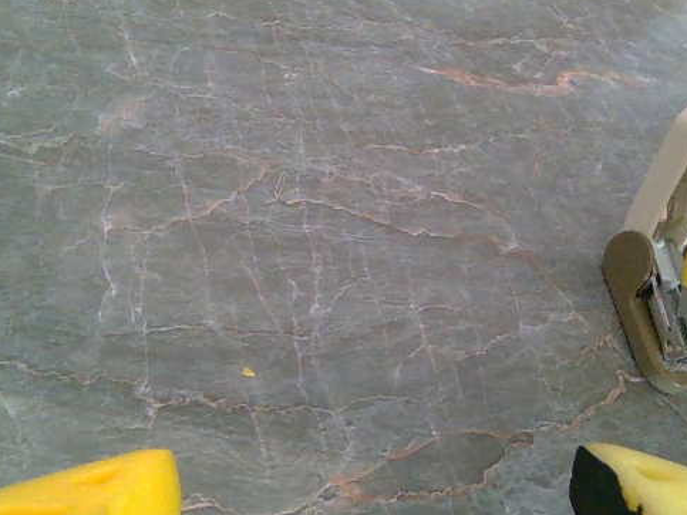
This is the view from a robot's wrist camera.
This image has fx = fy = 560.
[INFO] the stapler camera distance (m): 0.219
[INFO] the stapler lateral side: right
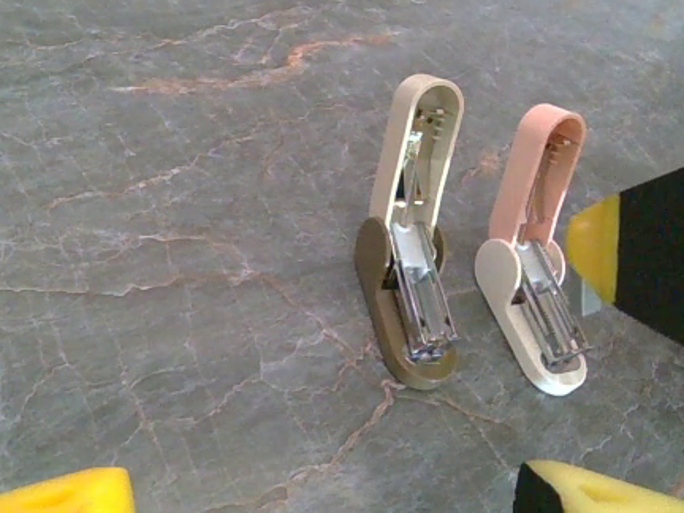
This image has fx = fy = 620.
[INFO] the tiny pink-and-white hinged stapler camera distance (m): 0.246
[INFO] the tiny pink-and-white hinged stapler lateral side: right
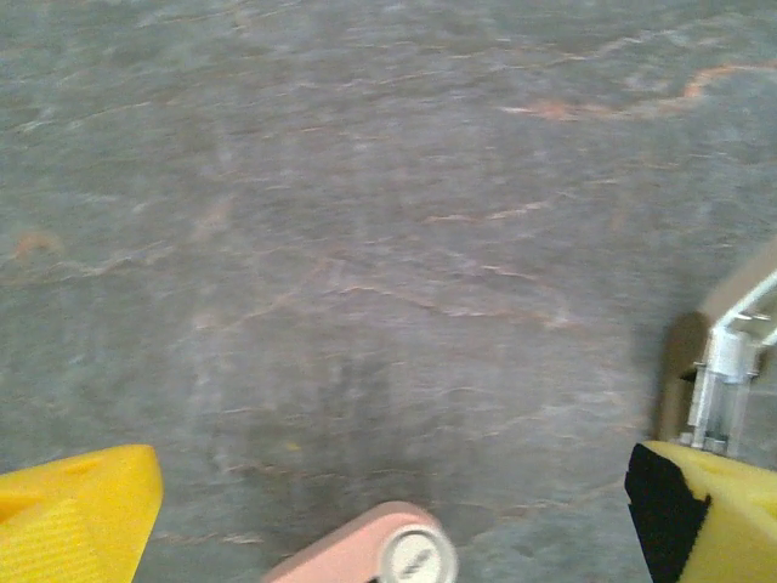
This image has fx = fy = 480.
[INFO] the pale pink stapler camera distance (m): 0.161
